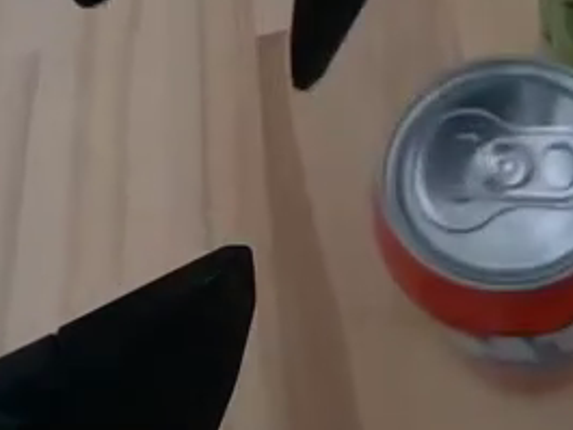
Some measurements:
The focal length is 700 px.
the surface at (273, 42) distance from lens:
32.9cm.
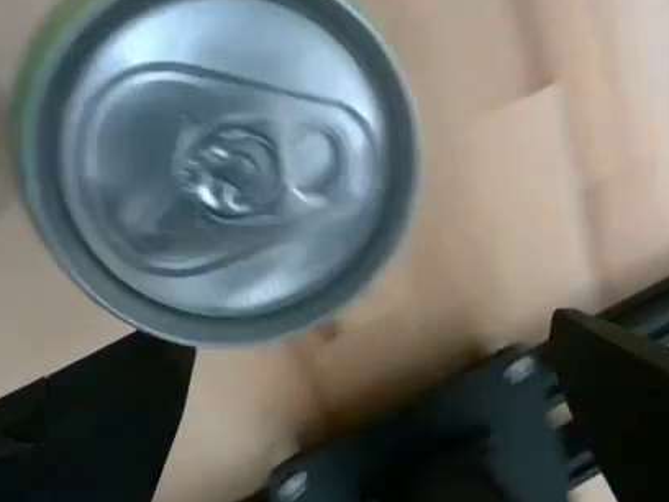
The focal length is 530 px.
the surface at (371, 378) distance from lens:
23.5cm.
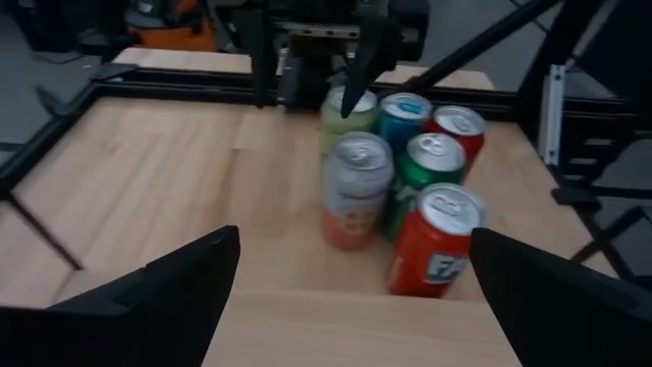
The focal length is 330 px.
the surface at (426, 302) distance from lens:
29.2cm.
